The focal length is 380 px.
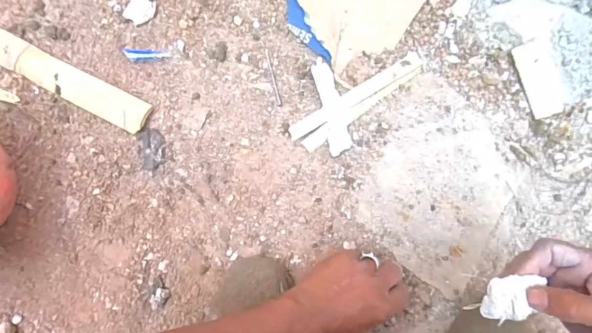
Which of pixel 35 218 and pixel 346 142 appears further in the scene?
pixel 35 218

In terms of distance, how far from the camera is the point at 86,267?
19.86 inches

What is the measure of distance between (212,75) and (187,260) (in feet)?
0.790

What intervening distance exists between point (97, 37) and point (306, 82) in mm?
270

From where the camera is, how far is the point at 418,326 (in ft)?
1.493

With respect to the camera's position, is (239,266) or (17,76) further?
(17,76)

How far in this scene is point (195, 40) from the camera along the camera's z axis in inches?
18.84

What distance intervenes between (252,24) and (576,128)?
0.419 metres

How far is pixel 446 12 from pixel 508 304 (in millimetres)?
330

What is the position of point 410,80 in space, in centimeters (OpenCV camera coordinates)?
(13.6, -10.3, 45.8)

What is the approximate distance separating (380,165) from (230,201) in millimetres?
190

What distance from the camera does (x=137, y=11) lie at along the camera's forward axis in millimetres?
479

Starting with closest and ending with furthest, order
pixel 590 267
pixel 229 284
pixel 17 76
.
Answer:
pixel 590 267 < pixel 229 284 < pixel 17 76

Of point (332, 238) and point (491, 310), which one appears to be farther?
point (332, 238)

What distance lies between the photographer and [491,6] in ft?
1.480

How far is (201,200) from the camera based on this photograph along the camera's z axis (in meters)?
0.498

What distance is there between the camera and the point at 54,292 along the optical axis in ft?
1.667

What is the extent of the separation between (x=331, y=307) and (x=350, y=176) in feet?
0.514

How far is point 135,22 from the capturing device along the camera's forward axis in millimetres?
480

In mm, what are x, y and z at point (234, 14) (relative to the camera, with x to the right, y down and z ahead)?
(-76, -188, 476)

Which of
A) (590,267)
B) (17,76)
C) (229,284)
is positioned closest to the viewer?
(590,267)

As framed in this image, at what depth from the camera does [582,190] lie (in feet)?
1.567

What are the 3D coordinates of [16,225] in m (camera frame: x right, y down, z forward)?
(-0.375, 0.079, 0.514)
